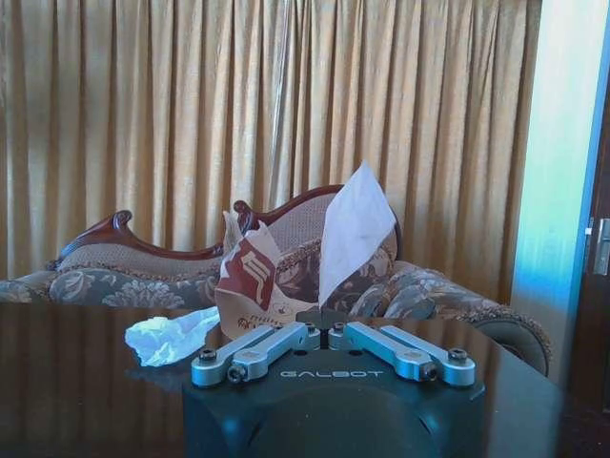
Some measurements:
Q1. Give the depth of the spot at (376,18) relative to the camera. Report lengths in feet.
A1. Around 7.6 ft.

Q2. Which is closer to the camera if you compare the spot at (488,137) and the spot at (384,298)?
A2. The spot at (384,298).

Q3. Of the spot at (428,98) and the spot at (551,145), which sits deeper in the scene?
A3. The spot at (428,98).

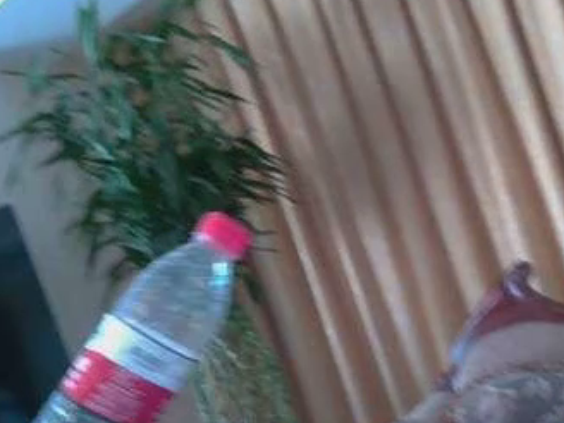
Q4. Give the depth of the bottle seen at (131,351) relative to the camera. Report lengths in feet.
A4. Around 1.7 ft.

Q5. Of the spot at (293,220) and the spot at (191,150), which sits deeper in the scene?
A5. The spot at (293,220).

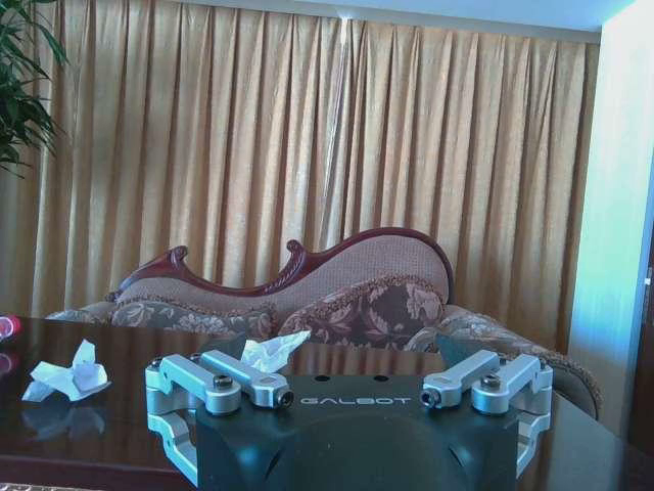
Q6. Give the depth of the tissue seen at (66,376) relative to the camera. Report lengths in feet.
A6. Around 1.5 ft.

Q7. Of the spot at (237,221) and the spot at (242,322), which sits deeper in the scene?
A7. The spot at (237,221).

